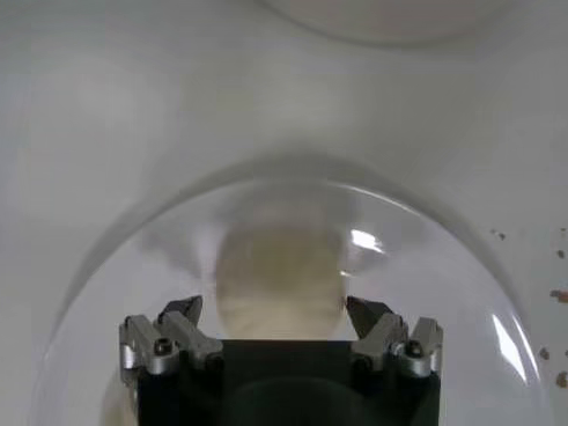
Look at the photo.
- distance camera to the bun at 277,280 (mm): 251
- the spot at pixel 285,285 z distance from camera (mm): 252
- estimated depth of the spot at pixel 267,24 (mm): 275
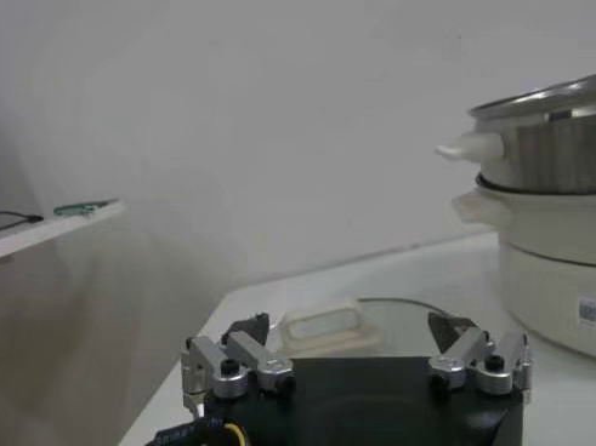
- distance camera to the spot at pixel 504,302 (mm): 441
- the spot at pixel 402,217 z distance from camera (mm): 688
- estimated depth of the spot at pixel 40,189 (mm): 776
